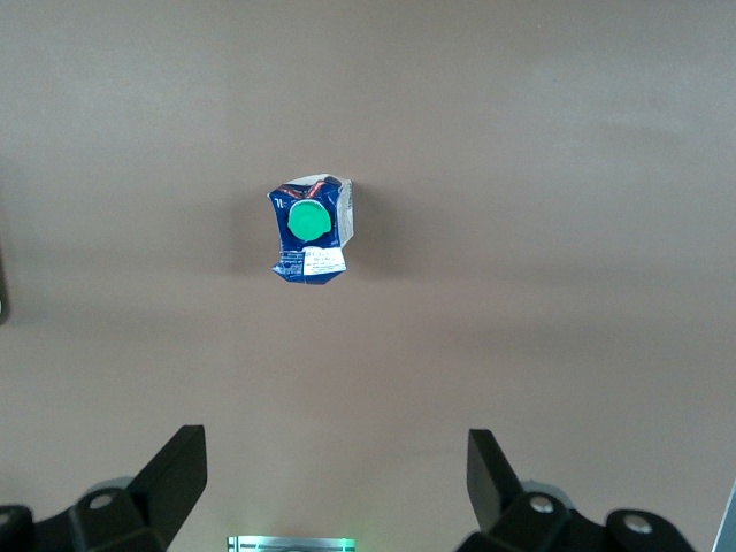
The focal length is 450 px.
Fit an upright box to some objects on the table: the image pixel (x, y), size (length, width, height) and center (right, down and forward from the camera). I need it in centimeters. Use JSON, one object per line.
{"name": "blue milk carton", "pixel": [314, 213], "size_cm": [8.8, 6.4, 19.6], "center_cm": [-4.8, -6.0, 45.9]}

